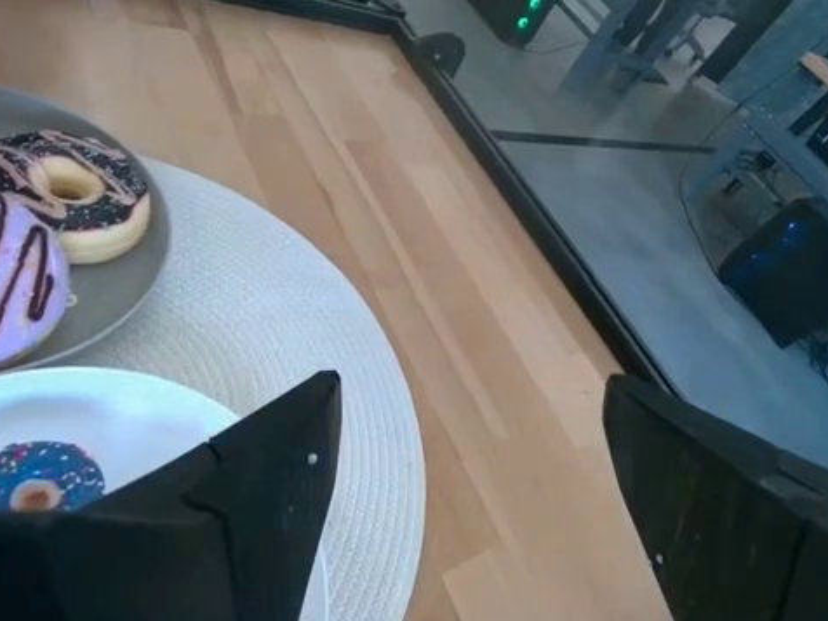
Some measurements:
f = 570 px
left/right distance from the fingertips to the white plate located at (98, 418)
15.7 cm left
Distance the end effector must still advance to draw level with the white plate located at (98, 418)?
12.3 cm
